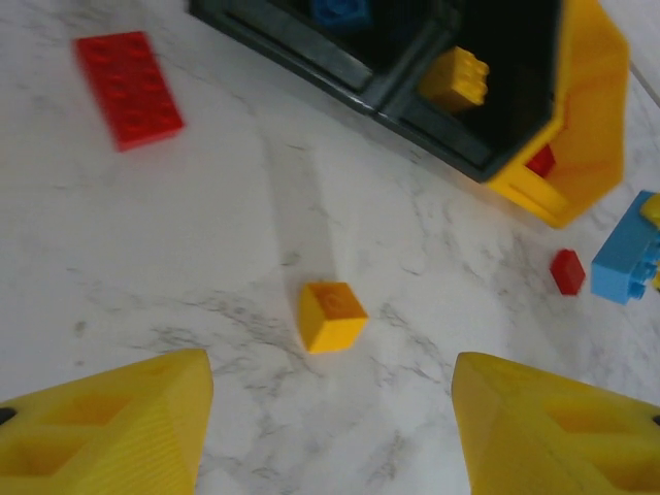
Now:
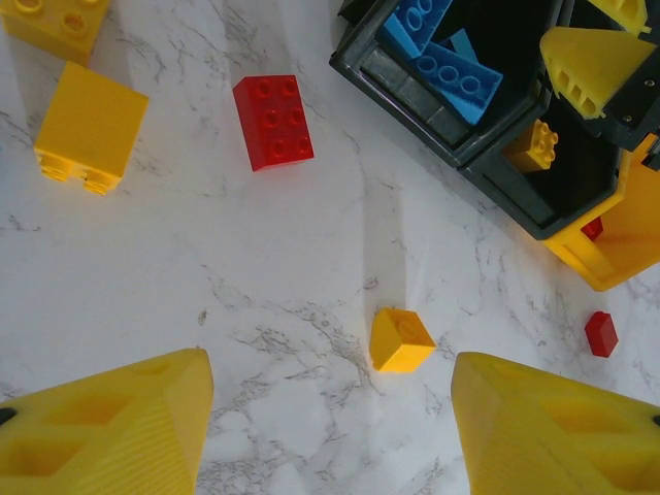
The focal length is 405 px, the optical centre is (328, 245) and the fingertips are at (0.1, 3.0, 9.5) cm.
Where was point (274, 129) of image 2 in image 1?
[124, 98]
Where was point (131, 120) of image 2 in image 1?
out of view
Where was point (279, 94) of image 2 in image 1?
[123, 55]
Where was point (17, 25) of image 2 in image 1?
out of view
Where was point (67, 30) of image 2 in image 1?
out of view
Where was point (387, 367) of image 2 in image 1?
[319, 347]
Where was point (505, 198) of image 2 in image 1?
[434, 142]
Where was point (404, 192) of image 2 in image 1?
[317, 152]
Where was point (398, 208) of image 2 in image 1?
[312, 171]
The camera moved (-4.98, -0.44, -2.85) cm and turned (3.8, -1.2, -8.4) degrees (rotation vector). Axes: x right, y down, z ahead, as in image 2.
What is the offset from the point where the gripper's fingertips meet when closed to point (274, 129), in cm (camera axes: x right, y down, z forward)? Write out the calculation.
In image 1: (124, 98)
Lens distortion: small
Corrected for the turn = (124, 98) rotated by (-3.8, 1.2, 8.4) degrees = (160, 102)
Parallax in x = 160 - 274 = -114 px
Pixels from centre = 160 - 328 = -168 px
Depth = (focal length * move right - pixels from centre * move ahead) / parallax = (405 * (-4.98) - (-168) * (-2.85)) / (-114) = (-2016.9 - 478.8) / (-114) = -2495.7 / (-114) = 21.9 cm
Right of the camera = (x - centre x) * depth / focal length = (274 - 328) * 21.9 / 405 = -2.9 cm
Down from the camera = (y - centre y) * depth / focal length = (129 - 245) * 21.9 / 405 = -6.3 cm
From the fingertips = (right, down, depth) - fingertips = (-2.9, -6.3, 21.9) - (0.1, 3.0, 9.5) = (-3.0, -9.3, 12.4) cm
Between the fingers? no
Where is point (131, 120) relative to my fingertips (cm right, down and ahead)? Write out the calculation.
In image 1: out of view, so can't triangulate
Depth ~ 16.9 cm
Right of the camera = (x - centre x) * depth / focal length = (131 - 328) * 16.9 / 405 = -8.2 cm
Down from the camera = (y - centre y) * depth / focal length = (120 - 245) * 16.9 / 405 = -5.2 cm
From the fingertips = (right, down, depth) - fingertips = (-8.2, -5.2, 16.9) - (0.1, 3.0, 9.5) = (-8.3, -8.2, 7.4) cm
Between the fingers? no
